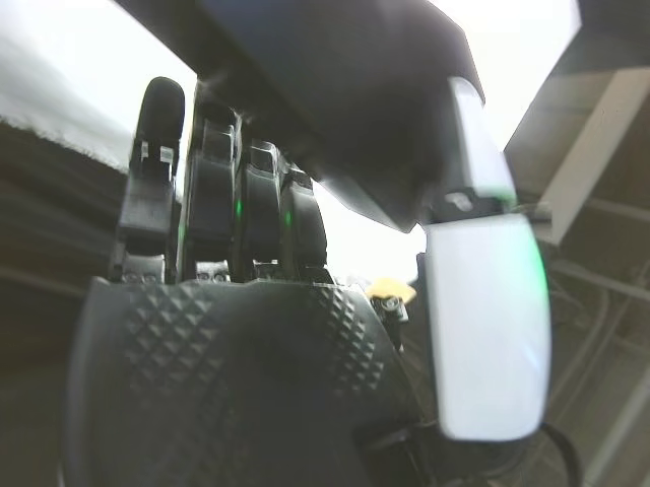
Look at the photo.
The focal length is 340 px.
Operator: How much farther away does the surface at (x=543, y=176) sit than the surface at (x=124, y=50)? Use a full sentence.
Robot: Depth-wise, the surface at (x=543, y=176) exceeds the surface at (x=124, y=50) by 6 ft.
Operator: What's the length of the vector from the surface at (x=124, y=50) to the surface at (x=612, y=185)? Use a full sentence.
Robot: The estimated distance from the surface at (x=612, y=185) to the surface at (x=124, y=50) is 8 ft.
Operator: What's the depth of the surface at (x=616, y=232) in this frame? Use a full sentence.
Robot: Relative to the camera, the surface at (x=616, y=232) sits at a depth of 6 ft.
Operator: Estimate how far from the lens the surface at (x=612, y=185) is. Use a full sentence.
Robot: Measured from the camera, the surface at (x=612, y=185) is 6 ft away.
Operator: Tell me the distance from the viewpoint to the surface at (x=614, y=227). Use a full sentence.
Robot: The image puts the surface at (x=614, y=227) at a depth of 6 ft.
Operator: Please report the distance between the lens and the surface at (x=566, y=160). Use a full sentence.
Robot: From the lens, the surface at (x=566, y=160) is about 7 ft away.
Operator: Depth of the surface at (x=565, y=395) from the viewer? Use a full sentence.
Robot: The depth of the surface at (x=565, y=395) is 6 ft.
